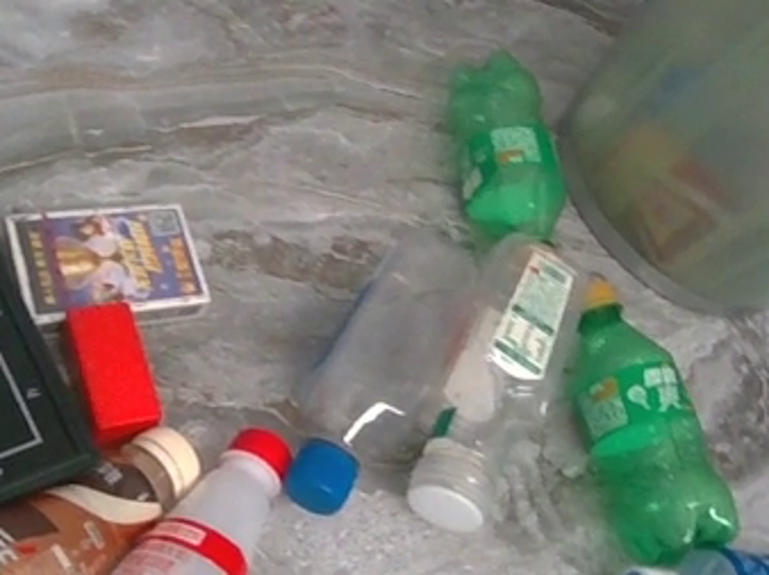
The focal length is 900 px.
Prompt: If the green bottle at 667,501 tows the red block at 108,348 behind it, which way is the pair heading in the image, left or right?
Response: right

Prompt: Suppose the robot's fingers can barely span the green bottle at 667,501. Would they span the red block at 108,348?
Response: yes

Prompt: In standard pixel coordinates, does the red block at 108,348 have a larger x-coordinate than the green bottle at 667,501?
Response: no

